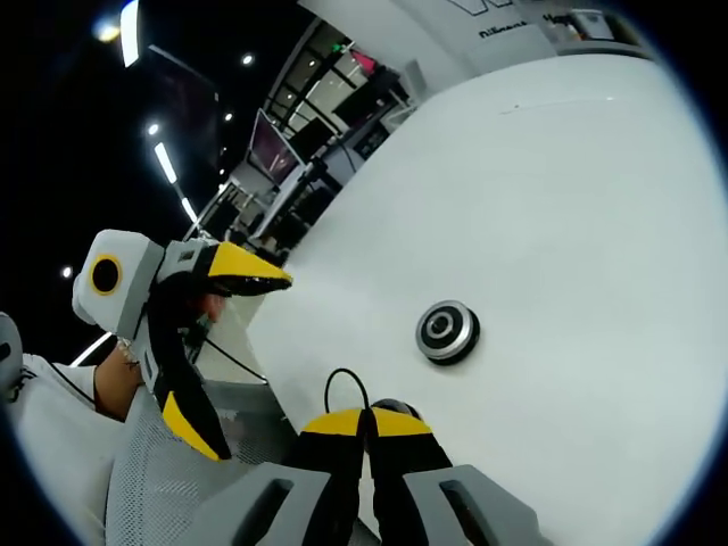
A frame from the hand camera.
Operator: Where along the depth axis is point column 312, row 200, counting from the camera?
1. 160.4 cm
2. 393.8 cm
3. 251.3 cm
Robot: 3
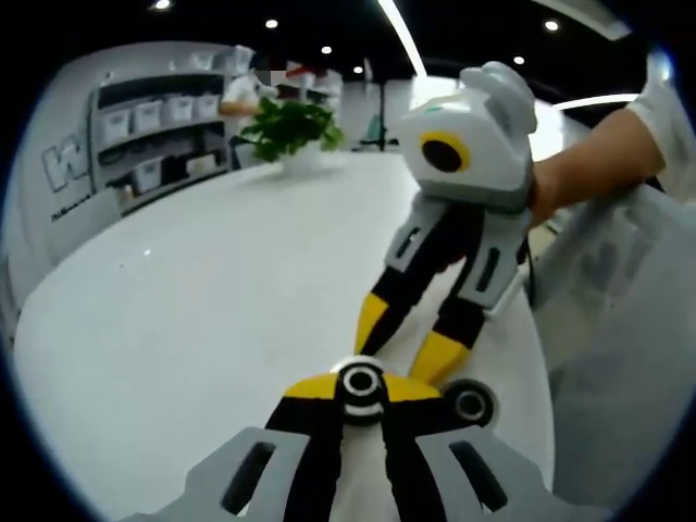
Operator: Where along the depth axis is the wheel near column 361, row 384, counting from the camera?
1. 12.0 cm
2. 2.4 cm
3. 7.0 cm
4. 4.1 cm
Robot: 1
